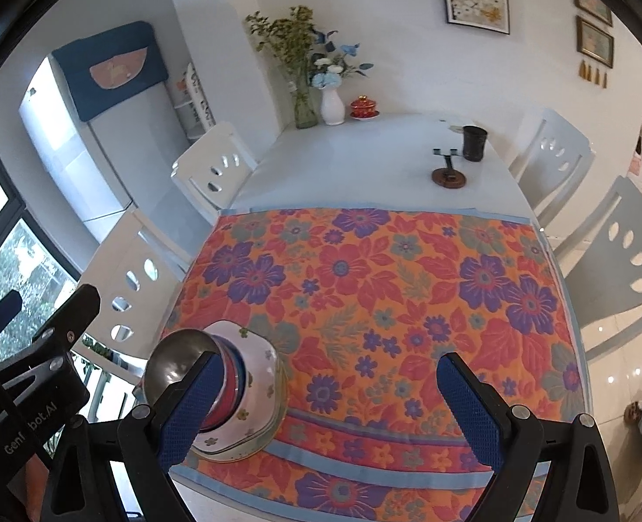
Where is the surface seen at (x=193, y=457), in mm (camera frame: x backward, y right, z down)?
(-286, -192, 285)

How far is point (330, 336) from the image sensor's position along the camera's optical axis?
1.260 feet

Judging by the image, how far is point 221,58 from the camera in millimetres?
726

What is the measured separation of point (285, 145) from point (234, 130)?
0.203 meters

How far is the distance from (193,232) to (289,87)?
2.837ft

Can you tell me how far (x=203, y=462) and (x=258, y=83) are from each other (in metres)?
1.086

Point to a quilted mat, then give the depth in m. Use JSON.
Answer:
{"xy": [368, 296], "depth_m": 0.417}

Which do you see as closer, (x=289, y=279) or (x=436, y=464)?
(x=436, y=464)

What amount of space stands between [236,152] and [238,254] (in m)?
0.516

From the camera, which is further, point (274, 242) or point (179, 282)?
point (179, 282)

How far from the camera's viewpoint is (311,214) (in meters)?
0.587

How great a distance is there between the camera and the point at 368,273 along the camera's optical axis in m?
0.447

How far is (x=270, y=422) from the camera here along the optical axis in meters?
0.272

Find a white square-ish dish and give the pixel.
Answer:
(254, 385)

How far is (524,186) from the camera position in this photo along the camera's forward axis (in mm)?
792

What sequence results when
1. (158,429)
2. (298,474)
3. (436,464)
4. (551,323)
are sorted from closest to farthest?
(158,429) → (436,464) → (298,474) → (551,323)

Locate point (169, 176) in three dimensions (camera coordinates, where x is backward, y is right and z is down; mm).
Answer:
(-1096, -720, -410)

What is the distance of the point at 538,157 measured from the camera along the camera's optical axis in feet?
2.303

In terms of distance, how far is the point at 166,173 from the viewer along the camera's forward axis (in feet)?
3.532
